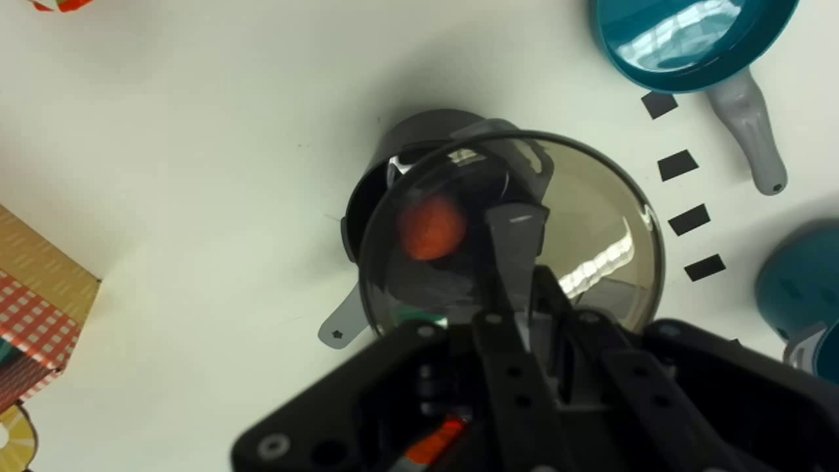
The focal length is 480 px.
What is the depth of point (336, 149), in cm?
34.9
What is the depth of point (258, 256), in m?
0.396
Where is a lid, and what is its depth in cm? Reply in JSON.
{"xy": [514, 200], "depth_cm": 17.0}
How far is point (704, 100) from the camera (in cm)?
32.8
